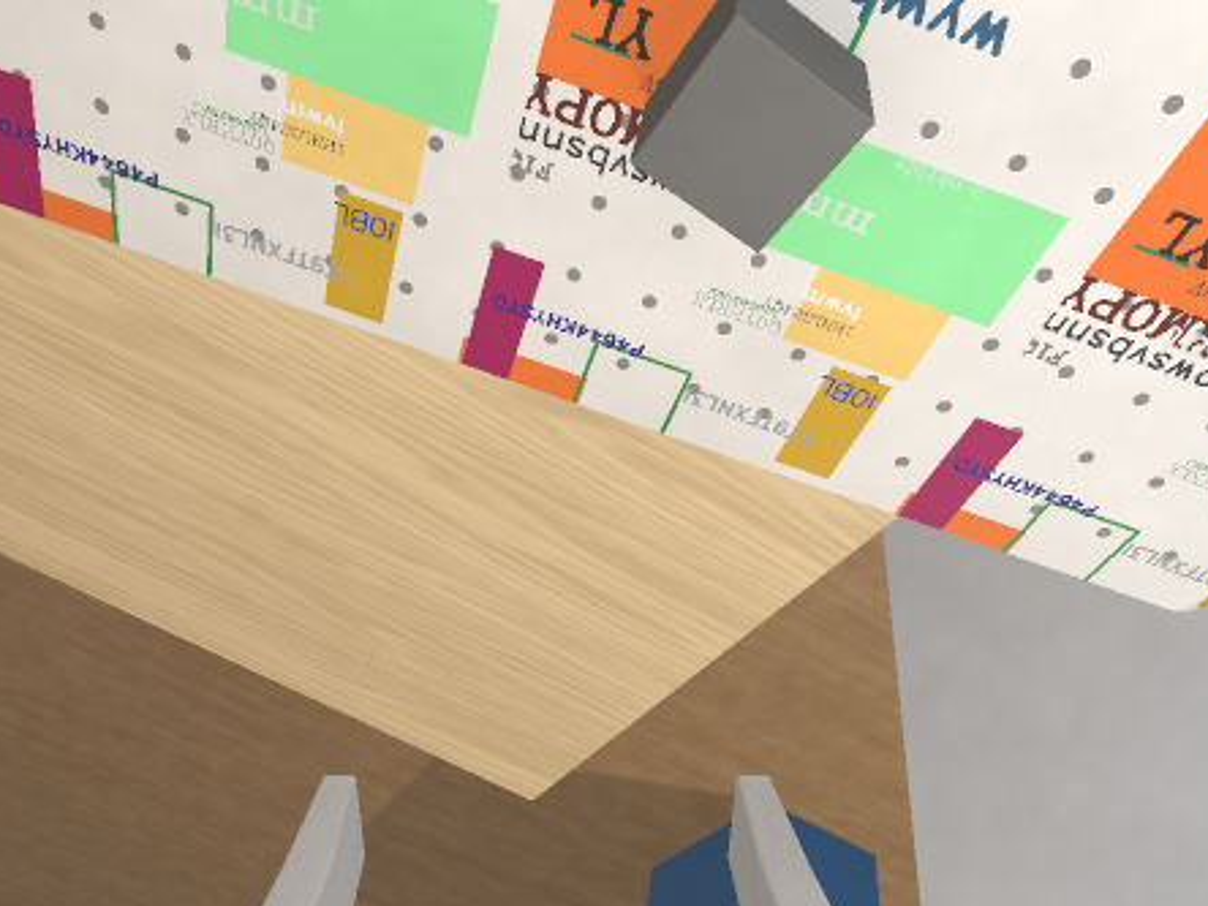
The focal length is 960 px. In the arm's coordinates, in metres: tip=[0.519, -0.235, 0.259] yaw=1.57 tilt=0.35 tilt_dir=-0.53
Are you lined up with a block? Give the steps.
Block: pixel (755, 115)
Going straight down, the gripper lands at: (671, 186)
Offset right in the picture ≈ 0.023 m
Offset up in the picture ≈ 0.043 m
Picture right, in the arm's axes = (cos(yaw), sin(yaw)) = (cos(1.57), sin(1.57)) = (0.001, 1.000)
Picture up, in the arm's axes = (-sin(yaw), cos(yaw)) = (-1.000, 0.001)
Move = offset right × picture right + offset up × picture up = 0.023 × (0.001, 1.000) + 0.043 × (-1.000, 0.001) = (-0.043, 0.023) m
New position = tip + move = (0.519, -0.235) + (-0.043, 0.023) = (0.476, -0.212) m
Distance to move = √((-0.043)² + 0.023²) = 0.049 m
Lined up (within 0.02 m)? 0.049 ≥ 0.02, so no
